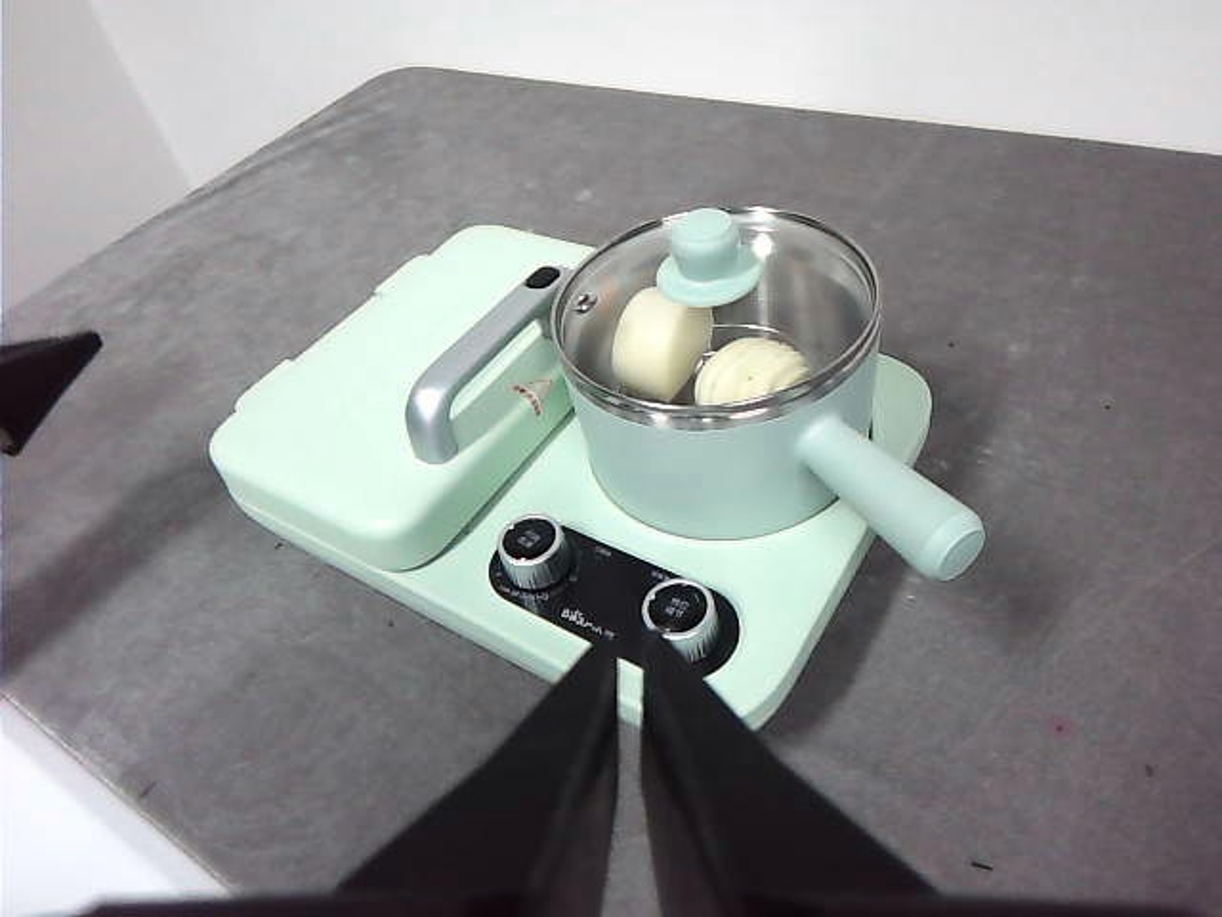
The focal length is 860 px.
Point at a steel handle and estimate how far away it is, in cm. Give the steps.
Position in the image: (468, 365)
Opposite edges: (413, 450), (540, 266)
Span in the image = √((540 − 413)² + (450 − 266)²) = 224 px
Actual span ≈ 12.7 cm
Depth = focal length × actual span / span in the image = 860 × 12.7 / 224 = 48.8 cm
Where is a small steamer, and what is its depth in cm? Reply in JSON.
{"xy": [726, 409], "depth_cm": 36.4}
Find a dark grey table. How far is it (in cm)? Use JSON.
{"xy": [1070, 726], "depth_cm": 38.8}
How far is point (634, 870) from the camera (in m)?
0.375
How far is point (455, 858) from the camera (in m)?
0.071
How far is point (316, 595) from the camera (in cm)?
51.1
